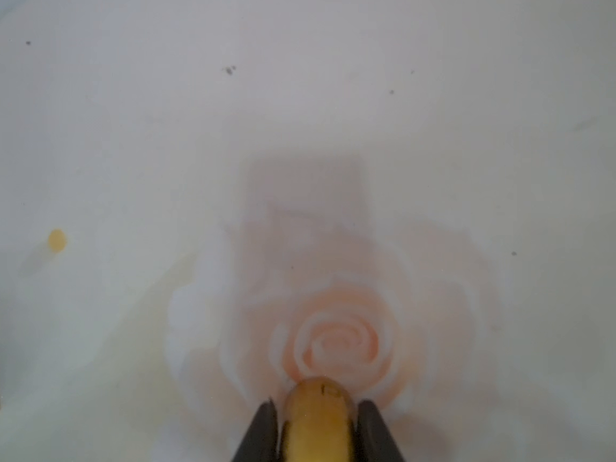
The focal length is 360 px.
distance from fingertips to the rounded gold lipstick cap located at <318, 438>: 18 mm
